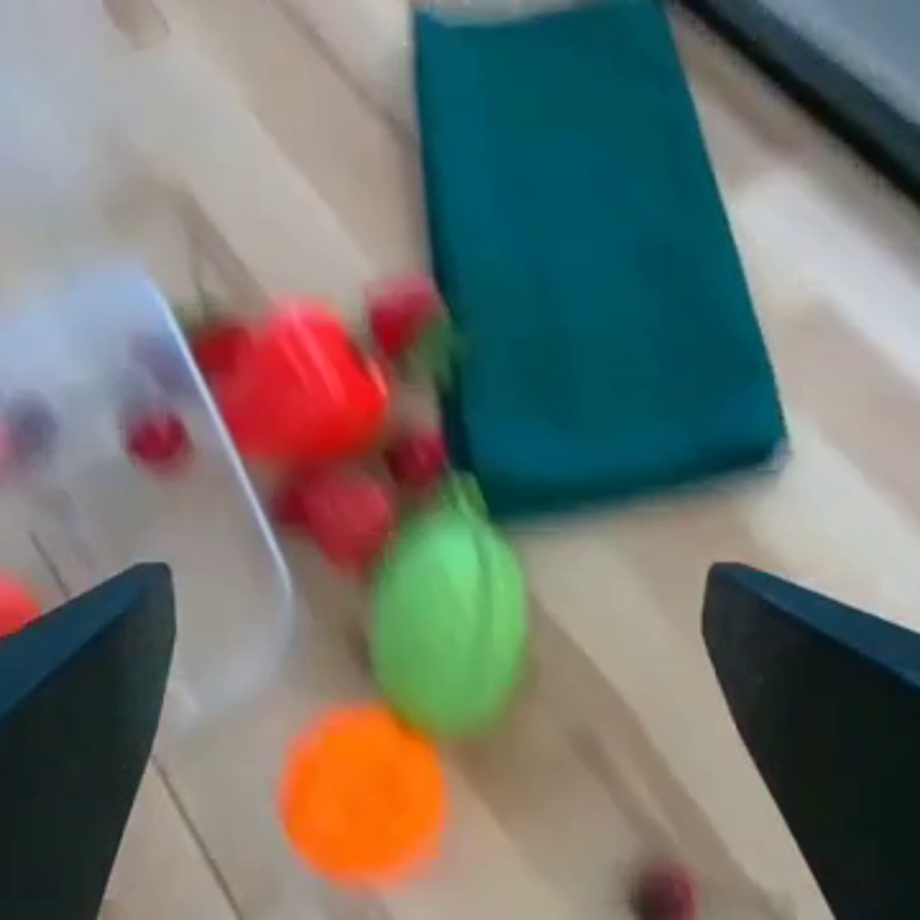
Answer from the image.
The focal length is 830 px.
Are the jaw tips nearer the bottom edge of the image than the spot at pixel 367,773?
No
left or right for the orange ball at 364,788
Left
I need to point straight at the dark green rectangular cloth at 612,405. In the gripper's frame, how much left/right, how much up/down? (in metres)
Right: 0.072 m / down: 0.033 m
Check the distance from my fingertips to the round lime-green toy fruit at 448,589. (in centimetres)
15.1 cm
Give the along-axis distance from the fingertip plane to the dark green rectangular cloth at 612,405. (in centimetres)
19.9 cm
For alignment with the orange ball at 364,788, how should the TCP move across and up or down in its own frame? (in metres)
Left: 0.018 m / down: 0.123 m
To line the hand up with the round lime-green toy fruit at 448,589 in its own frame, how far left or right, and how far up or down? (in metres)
Right: 0.008 m / down: 0.073 m
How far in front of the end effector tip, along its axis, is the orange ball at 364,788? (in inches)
4.0 in
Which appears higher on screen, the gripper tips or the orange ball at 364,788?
The gripper tips
